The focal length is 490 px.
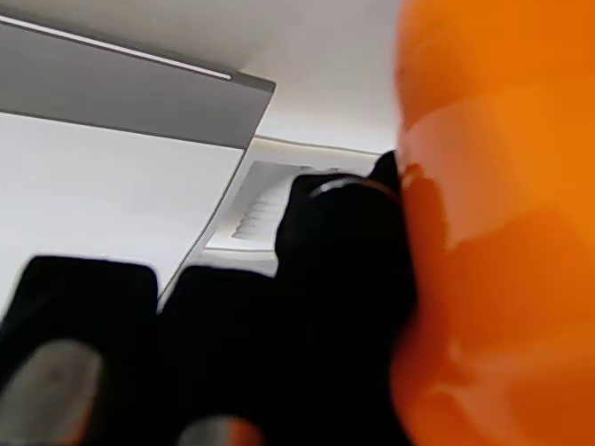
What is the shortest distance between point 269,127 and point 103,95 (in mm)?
129

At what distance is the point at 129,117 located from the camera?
0.943 ft

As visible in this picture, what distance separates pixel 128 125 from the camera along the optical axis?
11.45 inches

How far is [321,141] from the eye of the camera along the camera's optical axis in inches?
15.77

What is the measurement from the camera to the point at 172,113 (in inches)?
11.87

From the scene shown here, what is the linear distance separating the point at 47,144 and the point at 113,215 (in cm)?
8.0

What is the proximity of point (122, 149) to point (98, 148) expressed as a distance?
0.050 feet

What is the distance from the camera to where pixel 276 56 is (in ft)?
1.043

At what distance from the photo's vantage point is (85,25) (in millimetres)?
235

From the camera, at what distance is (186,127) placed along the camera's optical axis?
316 millimetres

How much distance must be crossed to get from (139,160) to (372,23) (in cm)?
19.1

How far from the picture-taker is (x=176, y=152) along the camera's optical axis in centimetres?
32.6

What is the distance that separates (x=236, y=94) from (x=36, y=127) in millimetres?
126

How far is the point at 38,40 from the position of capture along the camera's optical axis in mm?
227

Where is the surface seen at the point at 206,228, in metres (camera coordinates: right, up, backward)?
(-0.077, -0.004, -0.401)

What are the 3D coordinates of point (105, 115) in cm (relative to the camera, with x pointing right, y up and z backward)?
(-11.5, 6.5, -27.8)

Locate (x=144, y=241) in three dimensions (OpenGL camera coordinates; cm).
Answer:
(-12.0, -1.4, -37.5)

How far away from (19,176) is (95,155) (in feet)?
0.148
